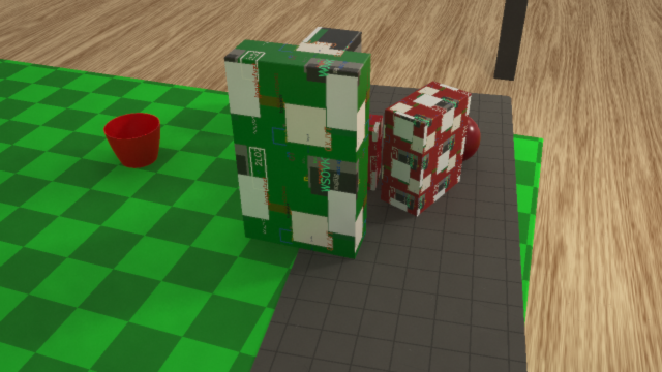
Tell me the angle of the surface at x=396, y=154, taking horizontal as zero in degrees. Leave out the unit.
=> 90
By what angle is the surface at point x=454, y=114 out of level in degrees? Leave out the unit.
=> 90
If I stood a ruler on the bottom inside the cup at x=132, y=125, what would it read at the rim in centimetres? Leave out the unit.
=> 5
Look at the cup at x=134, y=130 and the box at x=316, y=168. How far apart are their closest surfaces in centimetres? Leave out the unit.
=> 19
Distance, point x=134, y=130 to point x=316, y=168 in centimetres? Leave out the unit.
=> 36
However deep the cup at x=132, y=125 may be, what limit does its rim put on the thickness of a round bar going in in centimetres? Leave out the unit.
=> 7
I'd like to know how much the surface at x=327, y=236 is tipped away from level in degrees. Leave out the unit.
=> 90
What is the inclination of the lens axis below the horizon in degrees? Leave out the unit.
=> 35
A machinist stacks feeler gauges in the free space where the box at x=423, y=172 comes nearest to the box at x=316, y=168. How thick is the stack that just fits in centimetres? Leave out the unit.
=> 6
